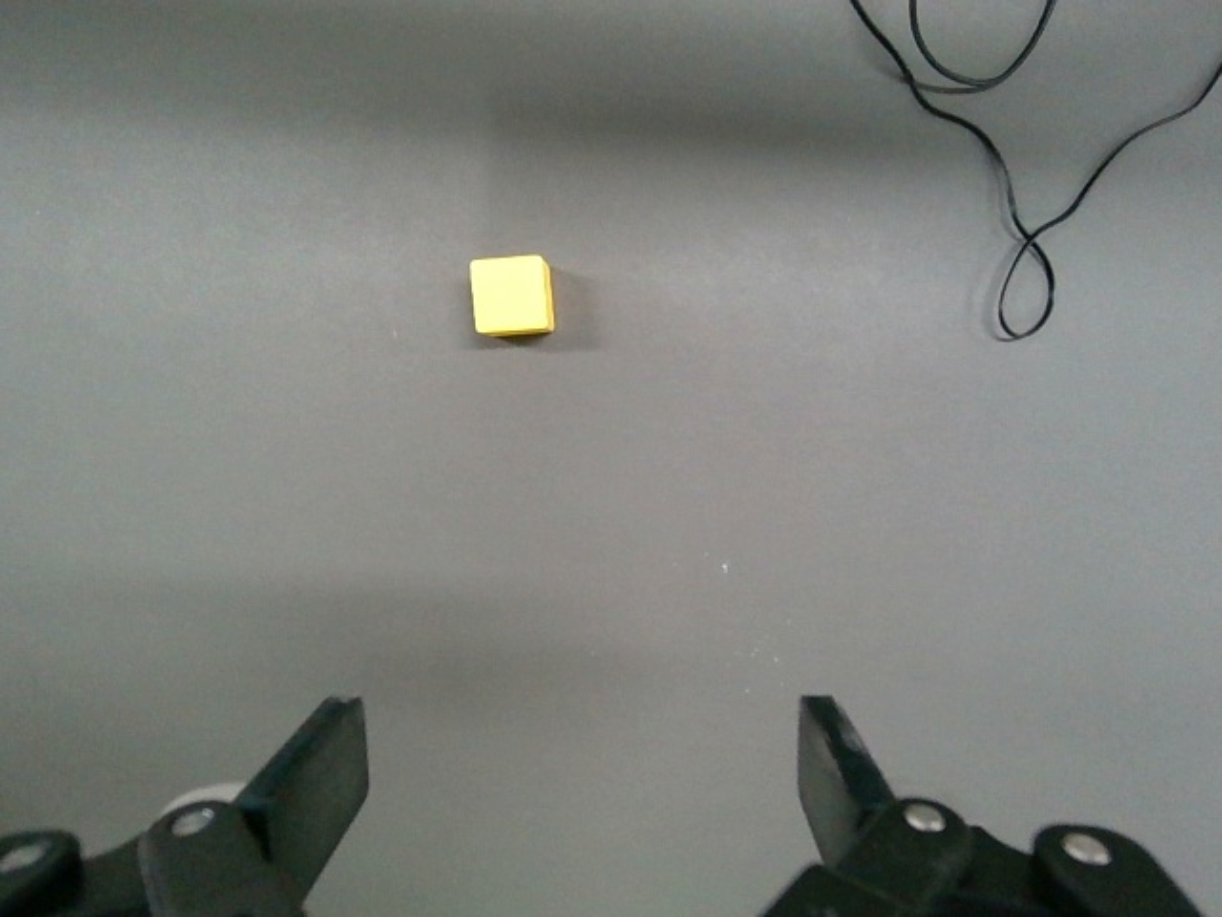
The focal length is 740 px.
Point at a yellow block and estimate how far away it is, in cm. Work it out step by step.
Pixel: (510, 287)
Opposite edges: (474, 299), (550, 293)
Size in pixels = sqrt((550 - 474)**2 + (299 - 293)**2) = 76 px
Real size ~ 5.2 cm
Depth = focal length * real size / size in pixels = 740 * 5.2 / 76 = 50.6 cm
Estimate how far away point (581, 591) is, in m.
0.58
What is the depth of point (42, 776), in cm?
60.7
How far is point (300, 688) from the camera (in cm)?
59.4
